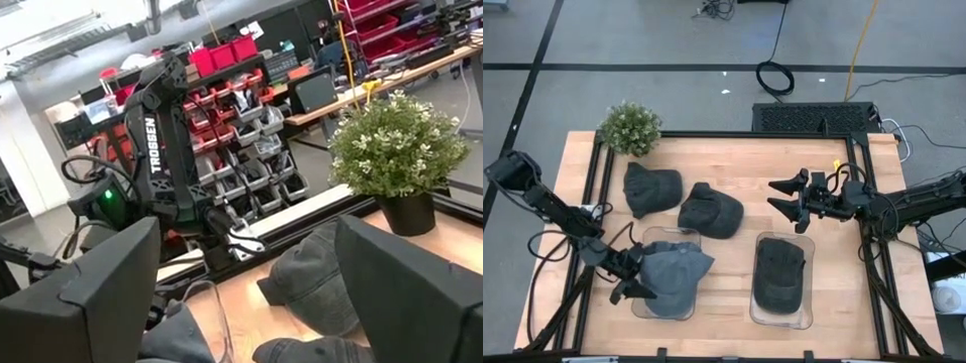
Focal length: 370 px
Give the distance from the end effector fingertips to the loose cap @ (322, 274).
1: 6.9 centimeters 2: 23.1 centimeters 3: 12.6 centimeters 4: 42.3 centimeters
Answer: 4
